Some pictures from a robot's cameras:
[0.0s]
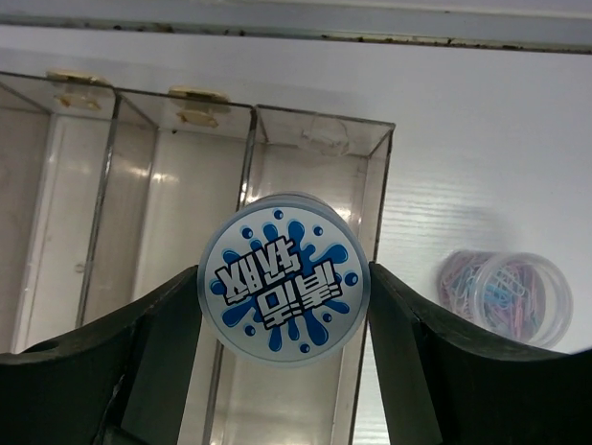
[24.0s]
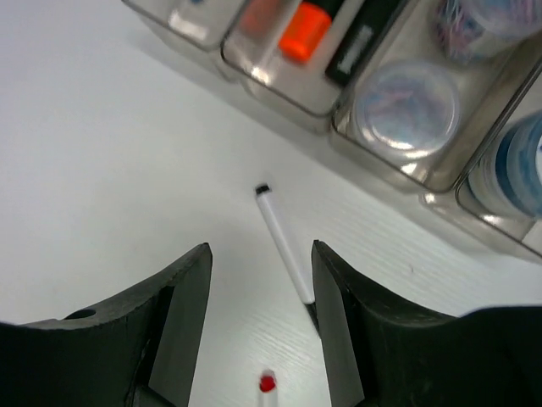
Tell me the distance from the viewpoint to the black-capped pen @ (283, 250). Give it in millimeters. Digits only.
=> 249
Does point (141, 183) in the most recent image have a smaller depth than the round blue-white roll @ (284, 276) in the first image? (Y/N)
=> N
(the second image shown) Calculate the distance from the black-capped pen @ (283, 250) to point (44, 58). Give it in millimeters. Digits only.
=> 251
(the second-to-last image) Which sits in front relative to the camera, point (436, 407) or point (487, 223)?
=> point (436, 407)
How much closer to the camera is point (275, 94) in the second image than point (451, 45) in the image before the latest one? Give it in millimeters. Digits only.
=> 89
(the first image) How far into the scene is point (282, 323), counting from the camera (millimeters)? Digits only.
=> 140
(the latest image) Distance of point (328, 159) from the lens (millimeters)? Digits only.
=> 246
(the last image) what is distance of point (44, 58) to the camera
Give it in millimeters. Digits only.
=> 273
